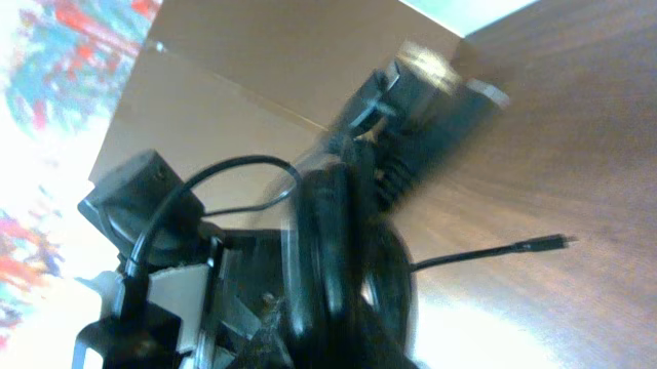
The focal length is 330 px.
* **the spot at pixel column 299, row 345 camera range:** 62 millimetres
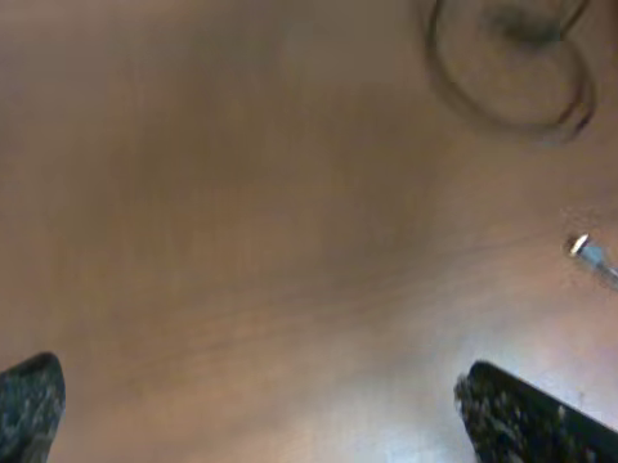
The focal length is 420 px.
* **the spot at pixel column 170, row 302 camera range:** 279 millimetres
